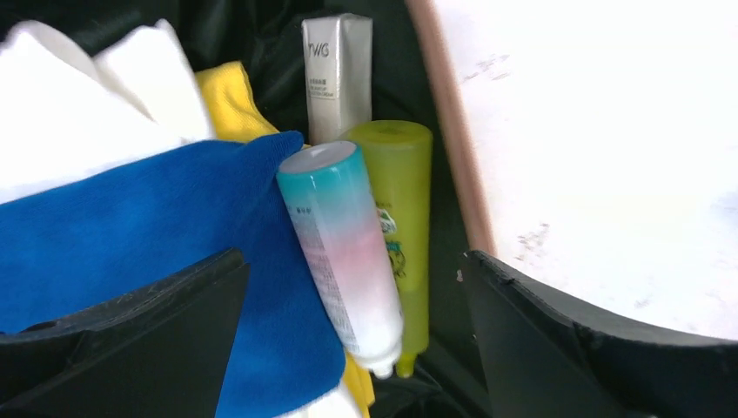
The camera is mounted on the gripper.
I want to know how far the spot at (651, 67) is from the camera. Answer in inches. 10.6
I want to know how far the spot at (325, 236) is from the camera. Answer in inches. 7.0
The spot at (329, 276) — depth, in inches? 7.4
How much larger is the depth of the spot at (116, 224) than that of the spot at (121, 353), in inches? 3.5
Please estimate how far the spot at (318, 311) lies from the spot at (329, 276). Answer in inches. 1.0
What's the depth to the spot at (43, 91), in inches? 6.2
